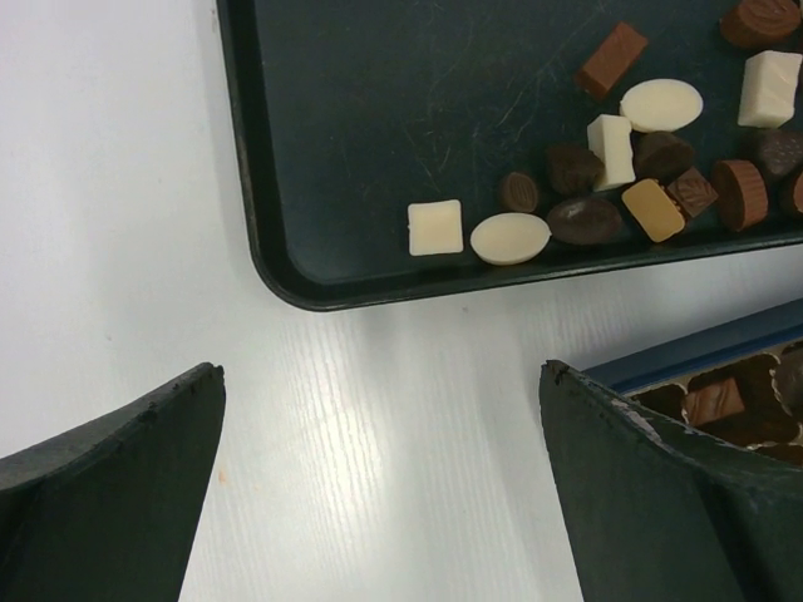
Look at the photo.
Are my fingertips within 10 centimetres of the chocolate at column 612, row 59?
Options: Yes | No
No

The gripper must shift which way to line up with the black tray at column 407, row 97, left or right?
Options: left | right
right

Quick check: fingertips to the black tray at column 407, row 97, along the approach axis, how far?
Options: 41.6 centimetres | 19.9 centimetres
19.9 centimetres

